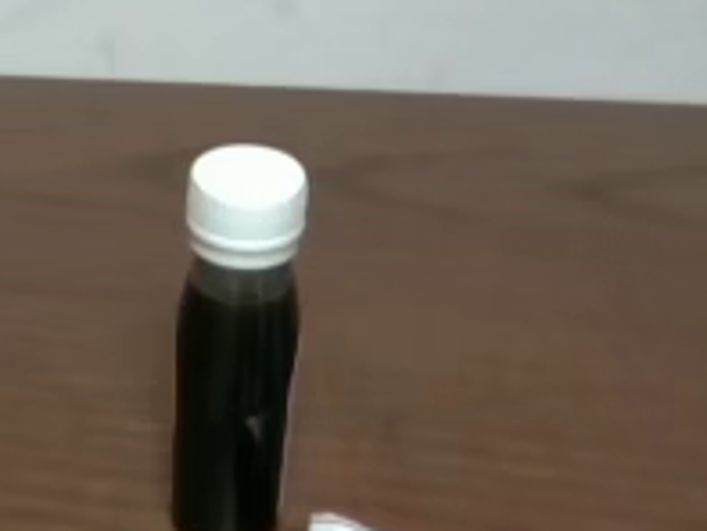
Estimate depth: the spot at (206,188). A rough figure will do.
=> The camera is 287 millimetres from the spot at (206,188).
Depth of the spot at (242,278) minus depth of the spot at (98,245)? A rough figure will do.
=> My estimate is -174 millimetres.
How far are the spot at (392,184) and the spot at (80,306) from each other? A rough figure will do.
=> Best guess: 168 millimetres.
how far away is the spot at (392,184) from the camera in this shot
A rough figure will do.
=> Around 536 millimetres.
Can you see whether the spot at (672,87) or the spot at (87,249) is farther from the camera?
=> The farther one is the spot at (672,87).
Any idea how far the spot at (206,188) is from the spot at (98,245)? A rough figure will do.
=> That's roughly 191 millimetres.
